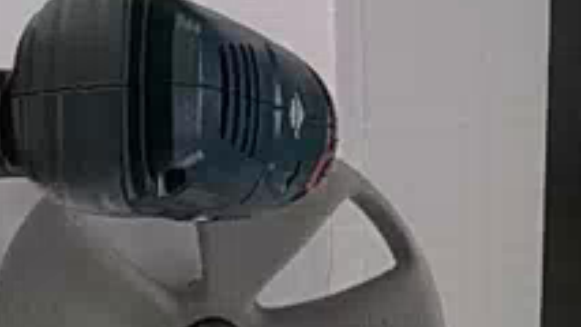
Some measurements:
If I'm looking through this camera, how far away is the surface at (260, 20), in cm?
43 cm
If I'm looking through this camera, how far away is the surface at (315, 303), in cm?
38 cm
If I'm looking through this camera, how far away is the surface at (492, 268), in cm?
118 cm
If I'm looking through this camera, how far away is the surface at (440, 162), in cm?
113 cm
